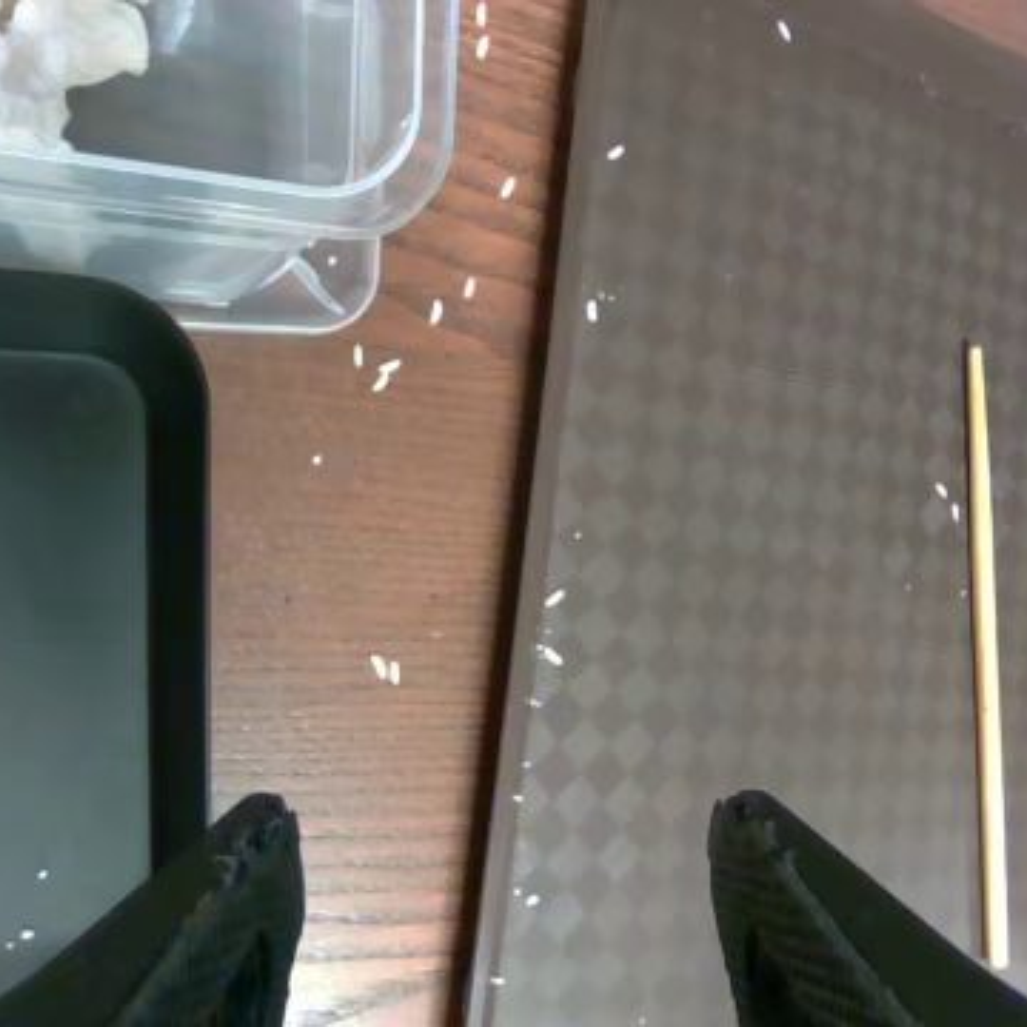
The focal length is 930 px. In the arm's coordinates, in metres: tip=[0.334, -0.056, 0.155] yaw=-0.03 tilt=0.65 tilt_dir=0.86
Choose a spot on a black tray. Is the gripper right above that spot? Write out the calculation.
Black tray: at (24, 446)
Going straight down, the gripper lands at: (222, 658)
Offset right in the image ≈ -0.049 m
Offset up in the image ≈ 0.052 m
Image right, in the arm's axes = (cos(yaw), sin(yaw)) = (cos(-0.03), sin(-0.03)) = (1.000, -0.030)
Image up, in the arm's axes = (-sin(yaw), cos(yaw)) = (0.030, 1.000)
Move = offset right × image right + offset up × image up = -0.049 × (1.000, -0.030) + 0.052 × (0.030, 1.000) = (-0.047, 0.053) m
Goal = tip + move = (0.334, -0.056) + (-0.047, 0.053) = (0.287, -0.003) m
Distance to move = √((-0.047)² + 0.053²) = 0.071 m
Lined up (within 0.02 m)? 0.071 ≥ 0.02, so no
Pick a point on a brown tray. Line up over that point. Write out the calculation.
Brown tray: at (868, 201)
Going straight down, the gripper lands at: (222, 658)
Offset right in the image ≈ 0.221 m
Offset up in the image ≈ 0.156 m
Image right, in the arm's axes = (cos(yaw), sin(yaw)) = (cos(-0.03), sin(-0.03)) = (1.000, -0.030)
Image up, in the arm's axes = (-sin(yaw), cos(yaw)) = (0.030, 1.000)
Move = offset right × image right + offset up × image up = 0.221 × (1.000, -0.030) + 0.156 × (0.030, 1.000) = (0.226, 0.149) m
Goal = tip + move = (0.334, -0.056) + (0.226, 0.149) = (0.560, 0.093) m
Distance to move = √(0.226² + 0.149²) = 0.271 m
Lined up before the move (within 0.02 m)? 0.271 ≥ 0.02, so no
